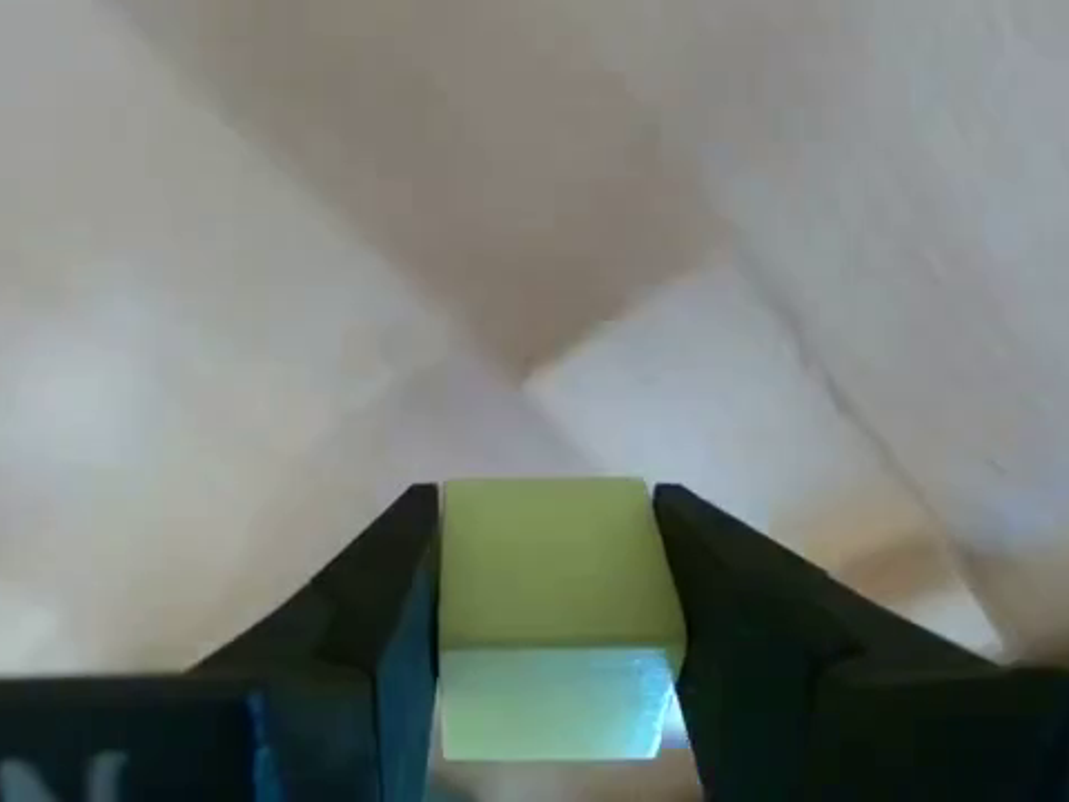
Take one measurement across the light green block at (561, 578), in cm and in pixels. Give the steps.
Actual size ≈ 3.7 cm
Opposite edges: (561, 480), (561, 760)
Size in pixels = 760 - 480 = 280 px
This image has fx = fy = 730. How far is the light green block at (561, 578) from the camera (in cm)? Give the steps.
Depth = focal length × actual size / size in pixels = 730 × 3.7 / 280 = 9.6 cm
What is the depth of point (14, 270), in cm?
12.9
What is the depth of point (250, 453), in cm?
15.7
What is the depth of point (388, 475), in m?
0.16
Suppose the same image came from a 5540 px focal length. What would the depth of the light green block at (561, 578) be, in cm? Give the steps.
Depth = focal length × actual size / size in pixels = 5540 × 3.7 / 280 = 73.2 cm
